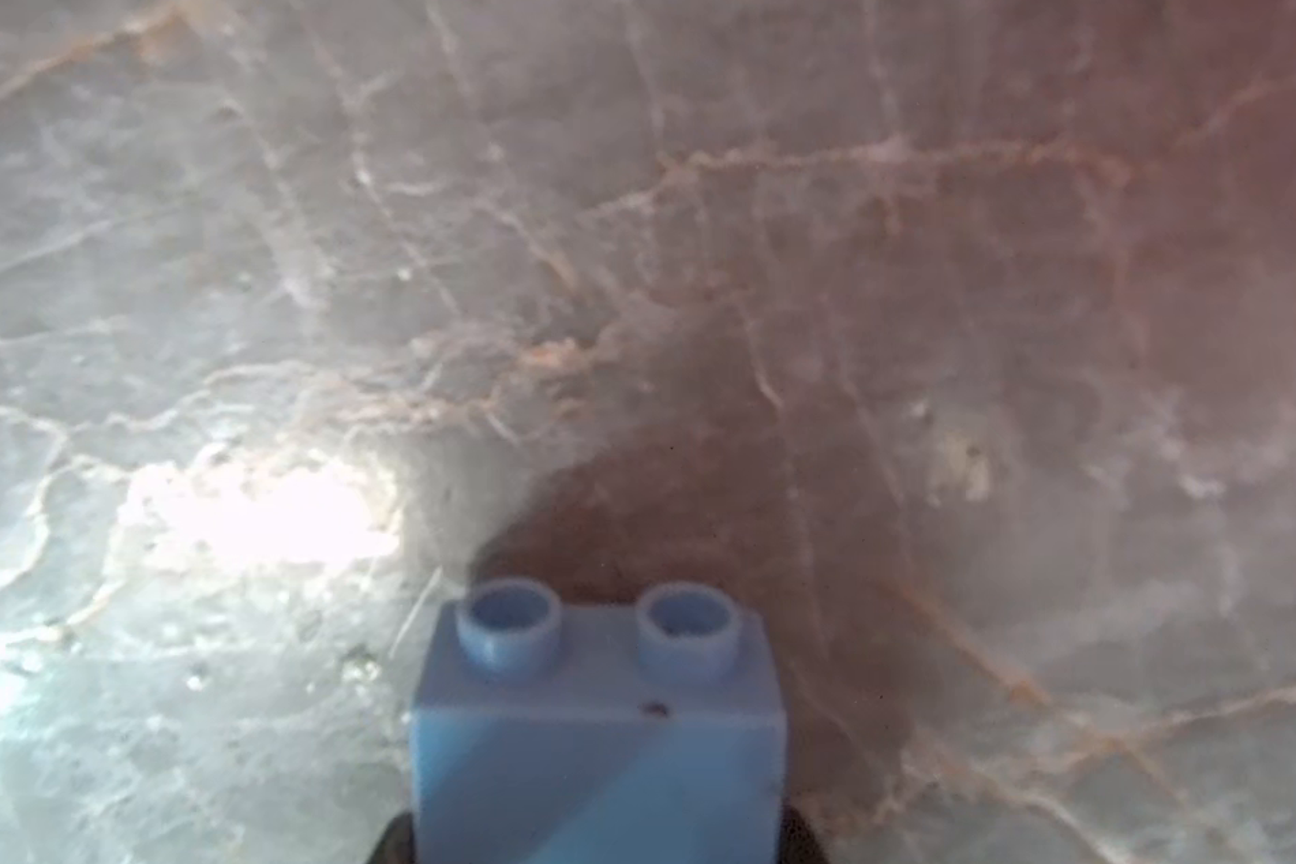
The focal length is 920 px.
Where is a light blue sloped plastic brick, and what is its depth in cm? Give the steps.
Location: (599, 730)
Endpoints: (417, 815), (777, 828)
Size in the image = √((777 - 417)² + (828 - 815)²) = 360 px
True size ≈ 3.1 cm
Depth = focal length · true size / size in the image = 920 · 3.1 / 360 = 7.9 cm
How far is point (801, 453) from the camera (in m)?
0.09
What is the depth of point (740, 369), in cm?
8.8
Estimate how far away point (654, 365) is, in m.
0.09
